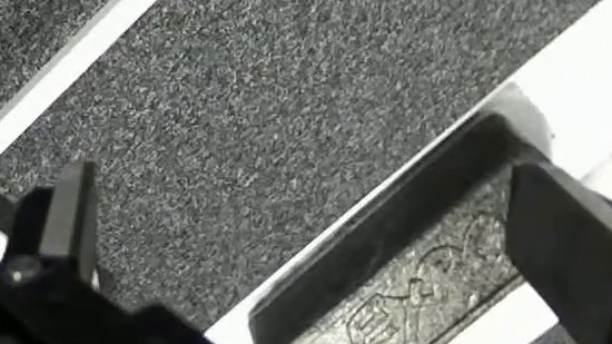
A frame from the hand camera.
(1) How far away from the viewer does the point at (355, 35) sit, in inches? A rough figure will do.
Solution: 45 in
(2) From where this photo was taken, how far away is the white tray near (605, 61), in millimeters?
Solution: 301 mm
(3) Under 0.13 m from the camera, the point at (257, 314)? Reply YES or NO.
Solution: NO
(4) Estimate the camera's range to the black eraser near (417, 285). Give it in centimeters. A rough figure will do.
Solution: 29 cm
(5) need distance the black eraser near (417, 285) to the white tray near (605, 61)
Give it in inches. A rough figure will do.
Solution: 4 in
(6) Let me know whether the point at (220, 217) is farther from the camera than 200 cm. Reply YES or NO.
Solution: NO
